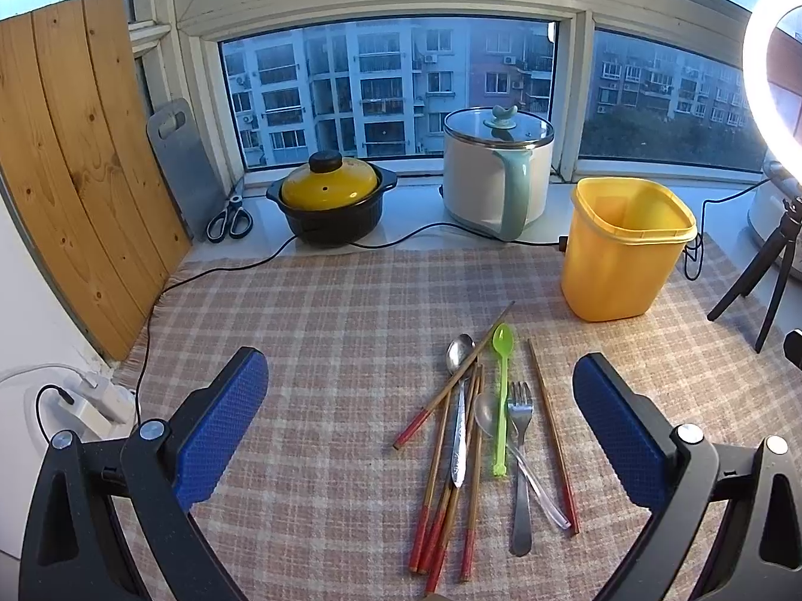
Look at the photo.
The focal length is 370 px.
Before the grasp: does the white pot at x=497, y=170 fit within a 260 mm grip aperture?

Yes

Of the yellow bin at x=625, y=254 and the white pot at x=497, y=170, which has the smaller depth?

yellow bin

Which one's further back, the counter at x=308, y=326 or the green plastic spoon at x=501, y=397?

counter

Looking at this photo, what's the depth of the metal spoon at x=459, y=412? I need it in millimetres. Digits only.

317

